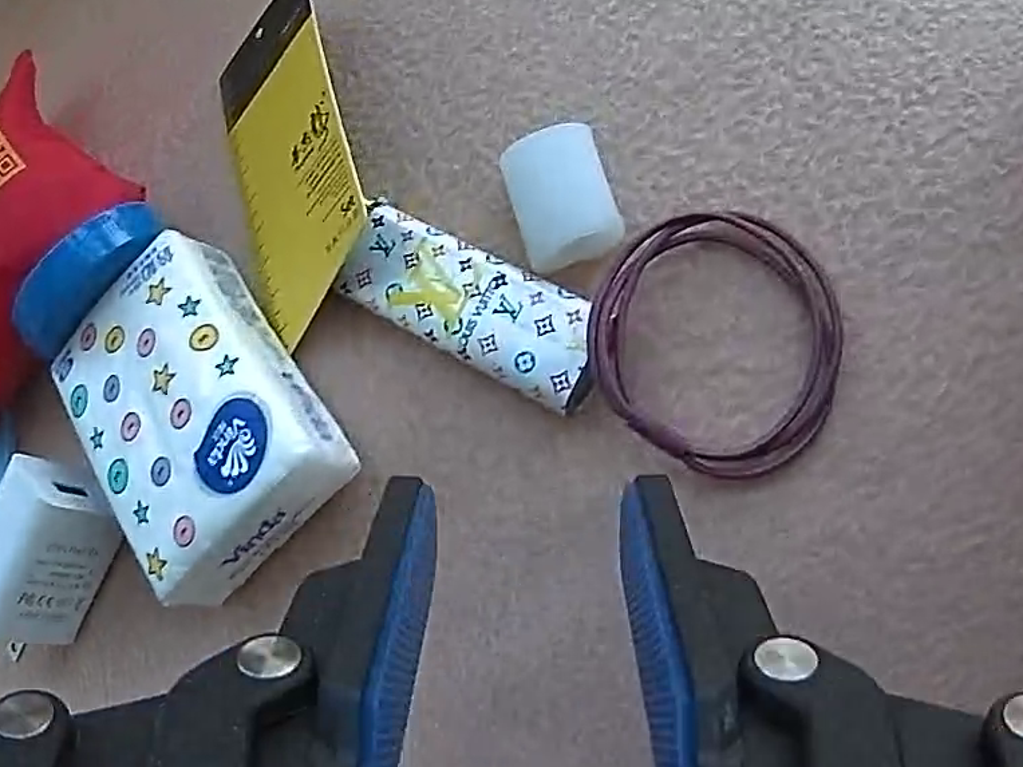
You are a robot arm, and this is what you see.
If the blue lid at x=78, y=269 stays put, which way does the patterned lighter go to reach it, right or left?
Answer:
Left.
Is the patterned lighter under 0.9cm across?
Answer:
No.
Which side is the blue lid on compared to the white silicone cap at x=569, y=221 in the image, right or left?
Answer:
Left.
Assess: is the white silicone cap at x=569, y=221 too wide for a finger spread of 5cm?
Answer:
No.
